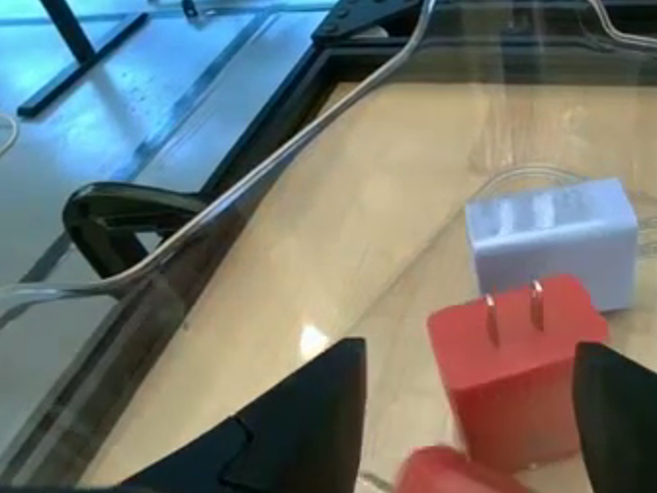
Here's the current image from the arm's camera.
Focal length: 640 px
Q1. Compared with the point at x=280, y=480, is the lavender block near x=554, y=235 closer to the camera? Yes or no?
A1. No

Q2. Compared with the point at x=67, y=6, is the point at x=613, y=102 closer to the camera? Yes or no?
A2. Yes

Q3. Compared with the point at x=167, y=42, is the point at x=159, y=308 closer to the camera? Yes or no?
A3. Yes

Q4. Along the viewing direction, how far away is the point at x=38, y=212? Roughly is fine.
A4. 196cm

